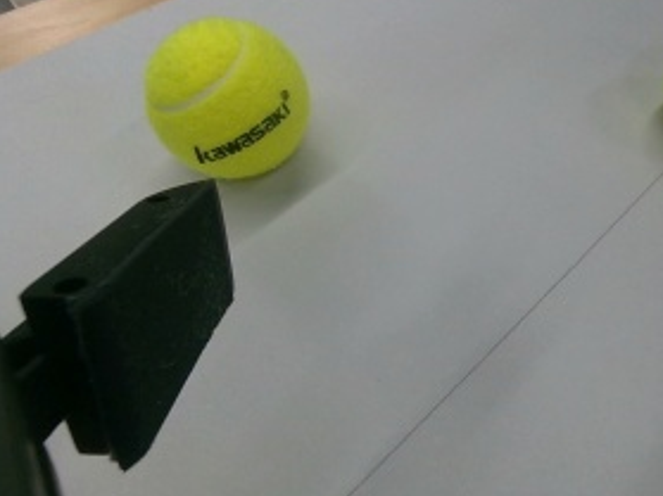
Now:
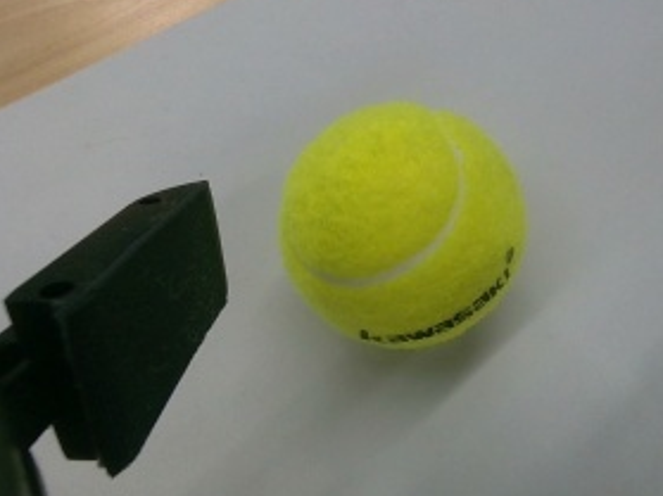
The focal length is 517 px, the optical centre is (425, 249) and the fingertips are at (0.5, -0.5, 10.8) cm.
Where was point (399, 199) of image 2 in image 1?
[203, 52]
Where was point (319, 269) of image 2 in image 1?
[160, 103]
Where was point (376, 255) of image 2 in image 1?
[190, 83]
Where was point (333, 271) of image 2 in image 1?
[168, 101]
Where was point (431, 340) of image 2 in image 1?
[241, 154]
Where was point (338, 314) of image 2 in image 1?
[176, 131]
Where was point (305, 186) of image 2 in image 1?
[153, 59]
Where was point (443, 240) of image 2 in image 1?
[231, 75]
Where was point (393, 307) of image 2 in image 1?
[206, 119]
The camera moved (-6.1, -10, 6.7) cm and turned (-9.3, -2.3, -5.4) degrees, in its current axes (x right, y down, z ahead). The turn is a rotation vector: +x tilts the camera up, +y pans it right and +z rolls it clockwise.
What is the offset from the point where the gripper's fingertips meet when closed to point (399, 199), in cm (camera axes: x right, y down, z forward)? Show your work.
In image 1: (203, 52)
Lens distortion: small
Without the rotation = (203, 52) rotated by (9.3, 2.3, 5.4) degrees = (235, -68)
Parallax in y = -68 - 199 = -267 px
Pixels from centre = -68 - 249 = -317 px
Depth = (focal length * move down - pixels from centre * move ahead) / parallax = (517 * (-10) - (-317) * 6.7) / (-267) = (-5170 - (-2123.9)) / (-267) = -3046.1 / (-267) = 11.4 cm
Right of the camera = (x - centre x) * depth / focal length = (399 - 425) * 11.4 / 517 = -0.6 cm
Down from the camera = (y - centre y) * depth / focal length = (199 - 249) * 11.4 / 517 = -1.1 cm
From the fingertips = (right, down, depth) - fingertips = (-0.6, -1.1, 11.4) - (0.5, -0.5, 10.8) = (-1.1, -0.6, 0.6) cm
Between the fingers? maybe
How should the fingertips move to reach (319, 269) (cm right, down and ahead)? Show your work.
In image 1: (160, 103)
Lens distortion: small
Without the rotation = (160, 103) rotated by (9.3, 2.3, 5.4) degrees = (189, -14)
Parallax in y = -14 - 269 = -283 px
Pixels from centre = -14 - 249 = -263 px
Depth = (focal length * move down - pixels from centre * move ahead) / parallax = (517 * (-10) - (-263) * 6.7) / (-283) = (-5170 - (-1762.1)) / (-283) = -3407.9 / (-283) = 12.0 cm
Right of the camera = (x - centre x) * depth / focal length = (319 - 425) * 12.0 / 517 = -2.5 cm
Down from the camera = (y - centre y) * depth / focal length = (269 - 249) * 12.0 / 517 = 0.5 cm
From the fingertips = (right, down, depth) - fingertips = (-2.5, 0.5, 12.0) - (0.5, -0.5, 10.8) = (-3.0, 1.0, 1.2) cm
Between the fingers? maybe
